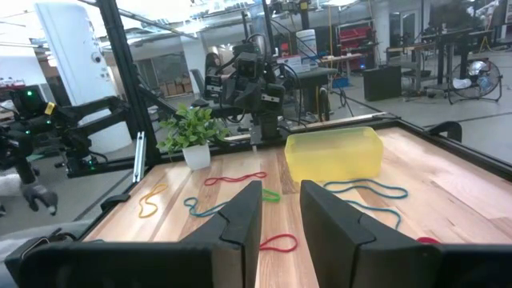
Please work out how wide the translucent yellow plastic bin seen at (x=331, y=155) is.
0.178 m
